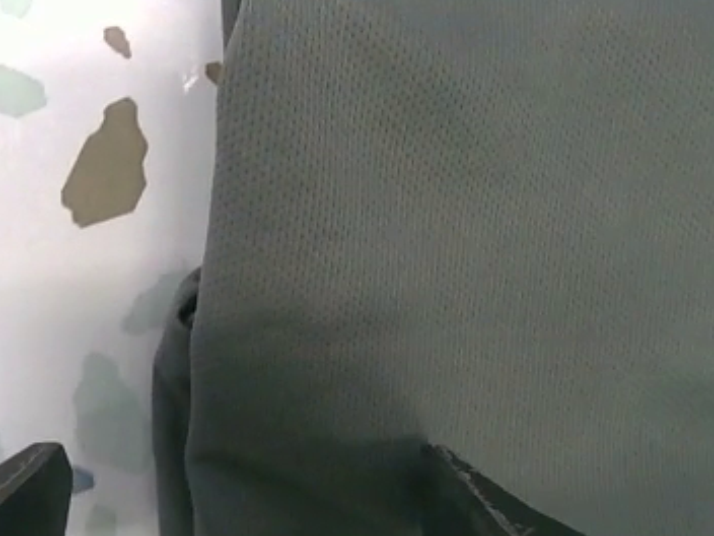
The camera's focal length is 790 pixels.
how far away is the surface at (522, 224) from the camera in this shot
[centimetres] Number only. 16.3
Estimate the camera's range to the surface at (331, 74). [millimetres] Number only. 142
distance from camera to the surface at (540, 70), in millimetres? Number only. 158
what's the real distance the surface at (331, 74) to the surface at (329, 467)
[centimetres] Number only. 7.5
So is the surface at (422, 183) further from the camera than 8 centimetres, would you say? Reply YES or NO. YES.
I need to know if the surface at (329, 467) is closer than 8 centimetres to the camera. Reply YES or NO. NO.
